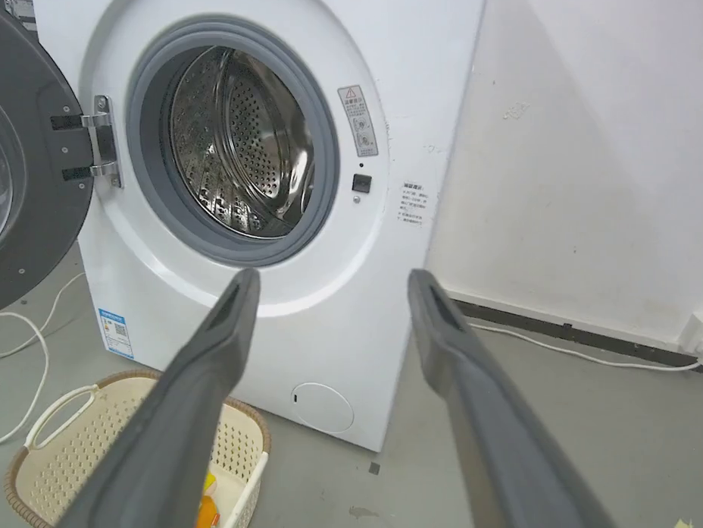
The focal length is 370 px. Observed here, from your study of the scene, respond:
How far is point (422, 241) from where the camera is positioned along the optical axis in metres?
0.454

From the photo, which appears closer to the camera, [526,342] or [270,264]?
[270,264]

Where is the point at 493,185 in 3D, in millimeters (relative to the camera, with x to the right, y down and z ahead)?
(342, -192, 921)

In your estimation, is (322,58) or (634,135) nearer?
(322,58)

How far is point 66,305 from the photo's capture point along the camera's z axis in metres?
0.921

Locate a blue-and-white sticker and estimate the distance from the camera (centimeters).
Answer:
[116, 331], 71.7 centimeters

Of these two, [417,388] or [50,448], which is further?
[417,388]

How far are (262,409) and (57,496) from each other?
32.4 cm

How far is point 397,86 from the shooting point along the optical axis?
0.390 meters

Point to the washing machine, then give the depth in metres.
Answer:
[372, 49], 0.382 metres

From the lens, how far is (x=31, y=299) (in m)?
0.923

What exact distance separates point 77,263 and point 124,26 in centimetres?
90.6

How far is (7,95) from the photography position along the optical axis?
0.416m

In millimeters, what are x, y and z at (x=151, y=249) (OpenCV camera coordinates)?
(-346, -25, 615)

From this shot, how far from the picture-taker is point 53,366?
737 mm

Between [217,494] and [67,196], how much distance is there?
0.500m

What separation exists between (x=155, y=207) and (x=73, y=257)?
79.5cm

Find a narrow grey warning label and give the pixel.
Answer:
(359, 120)

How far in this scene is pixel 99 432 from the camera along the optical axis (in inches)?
21.28

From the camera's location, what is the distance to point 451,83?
37.5cm
